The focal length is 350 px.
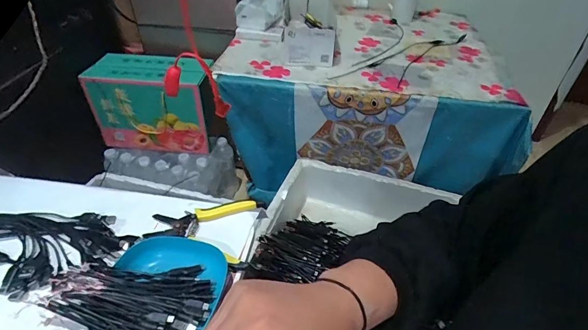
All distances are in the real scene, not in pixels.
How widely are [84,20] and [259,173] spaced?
24.42 inches

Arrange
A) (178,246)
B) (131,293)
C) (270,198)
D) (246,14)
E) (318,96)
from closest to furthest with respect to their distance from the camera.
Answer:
(131,293), (178,246), (318,96), (246,14), (270,198)

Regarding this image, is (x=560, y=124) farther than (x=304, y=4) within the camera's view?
Yes

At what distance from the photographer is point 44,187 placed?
56.7 centimetres

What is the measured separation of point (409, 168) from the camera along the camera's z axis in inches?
35.61

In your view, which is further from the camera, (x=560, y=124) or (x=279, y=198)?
(x=560, y=124)

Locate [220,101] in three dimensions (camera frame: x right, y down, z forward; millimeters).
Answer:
(-118, -102, 569)

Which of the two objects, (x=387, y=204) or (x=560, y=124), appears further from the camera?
(x=560, y=124)

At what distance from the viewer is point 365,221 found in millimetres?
1000

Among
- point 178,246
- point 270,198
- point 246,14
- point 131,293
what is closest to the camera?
point 131,293

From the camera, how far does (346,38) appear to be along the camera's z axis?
95.4cm

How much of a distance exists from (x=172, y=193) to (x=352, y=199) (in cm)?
48.9

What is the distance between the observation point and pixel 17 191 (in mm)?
559

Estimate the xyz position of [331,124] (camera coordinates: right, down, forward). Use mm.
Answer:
(91, -95, 828)

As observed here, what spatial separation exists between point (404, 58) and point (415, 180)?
317 millimetres

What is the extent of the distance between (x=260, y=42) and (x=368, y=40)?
0.980 feet

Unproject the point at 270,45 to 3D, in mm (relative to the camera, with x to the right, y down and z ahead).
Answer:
(-60, -314, 915)

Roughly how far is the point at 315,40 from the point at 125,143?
0.660 metres

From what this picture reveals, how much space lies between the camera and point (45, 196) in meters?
0.551

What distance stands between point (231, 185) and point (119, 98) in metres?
0.443

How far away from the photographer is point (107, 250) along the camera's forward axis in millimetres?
472

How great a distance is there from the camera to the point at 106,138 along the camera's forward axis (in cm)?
105.9

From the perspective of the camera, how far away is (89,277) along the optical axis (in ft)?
1.335
